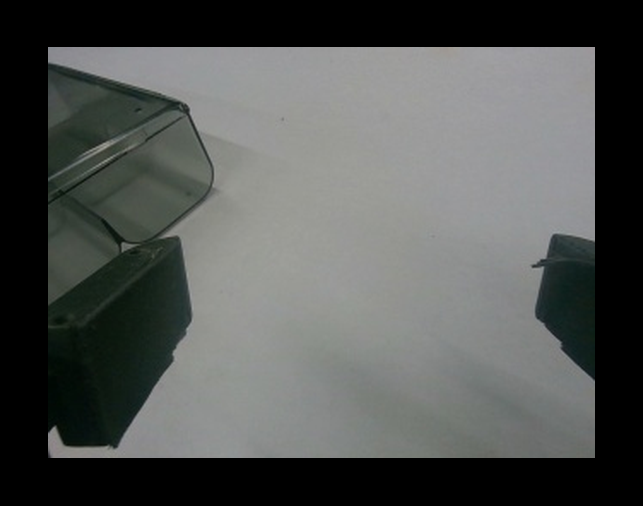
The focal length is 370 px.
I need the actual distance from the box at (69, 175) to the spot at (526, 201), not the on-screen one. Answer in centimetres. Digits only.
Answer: 19.3
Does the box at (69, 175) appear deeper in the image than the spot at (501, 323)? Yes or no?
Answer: Yes.
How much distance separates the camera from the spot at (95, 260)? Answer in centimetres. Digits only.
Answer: 17.4
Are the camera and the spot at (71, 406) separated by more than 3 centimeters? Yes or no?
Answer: Yes.
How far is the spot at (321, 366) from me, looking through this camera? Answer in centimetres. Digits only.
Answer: 13.0
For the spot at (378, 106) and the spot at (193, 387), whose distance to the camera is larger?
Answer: spot at (378, 106)
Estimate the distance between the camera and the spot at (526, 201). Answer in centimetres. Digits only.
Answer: 16.3
